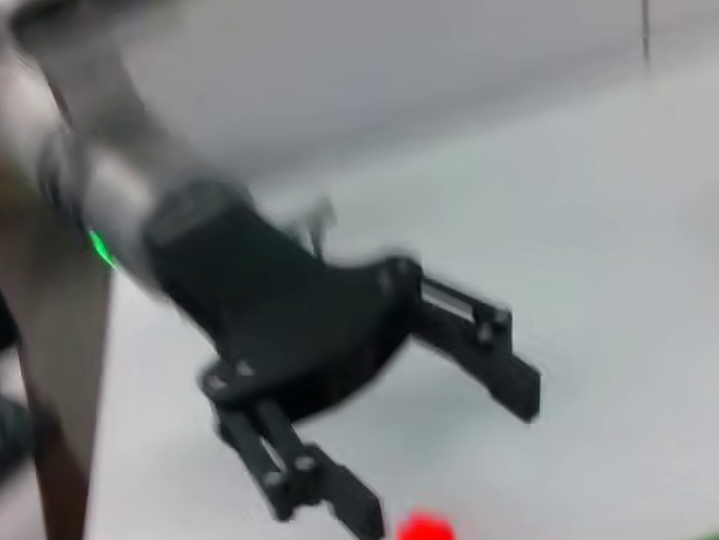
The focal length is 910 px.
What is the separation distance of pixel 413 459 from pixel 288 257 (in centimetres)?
15.4

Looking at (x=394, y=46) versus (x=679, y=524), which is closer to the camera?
(x=679, y=524)

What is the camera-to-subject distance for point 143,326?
0.58m

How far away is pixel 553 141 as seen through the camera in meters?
0.62

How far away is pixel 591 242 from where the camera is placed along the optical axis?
535mm

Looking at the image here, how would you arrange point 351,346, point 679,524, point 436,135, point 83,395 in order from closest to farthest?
1. point 351,346
2. point 679,524
3. point 436,135
4. point 83,395

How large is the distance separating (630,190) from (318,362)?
317 millimetres

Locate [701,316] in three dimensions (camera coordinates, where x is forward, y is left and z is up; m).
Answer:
(0.471, -0.178, -0.024)

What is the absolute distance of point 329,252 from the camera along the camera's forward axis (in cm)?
59.1

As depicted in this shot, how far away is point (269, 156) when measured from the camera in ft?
2.29

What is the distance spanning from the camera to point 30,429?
0.84 metres

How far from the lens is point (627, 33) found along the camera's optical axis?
68.5cm

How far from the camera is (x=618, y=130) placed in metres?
0.61

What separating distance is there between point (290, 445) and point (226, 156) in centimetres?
45.9

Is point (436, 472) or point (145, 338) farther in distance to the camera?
point (145, 338)

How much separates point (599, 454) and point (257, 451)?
195mm

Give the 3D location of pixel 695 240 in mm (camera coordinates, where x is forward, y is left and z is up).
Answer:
(513, -190, 17)

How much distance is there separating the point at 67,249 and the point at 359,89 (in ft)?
5.01

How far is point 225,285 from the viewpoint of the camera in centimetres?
33.7

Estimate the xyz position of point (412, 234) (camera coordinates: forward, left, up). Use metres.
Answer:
(0.583, -0.034, 0.023)

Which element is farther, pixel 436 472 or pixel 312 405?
pixel 436 472

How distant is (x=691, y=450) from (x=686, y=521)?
3.8 cm

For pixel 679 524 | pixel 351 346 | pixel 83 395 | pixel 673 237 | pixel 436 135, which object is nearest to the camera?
pixel 351 346
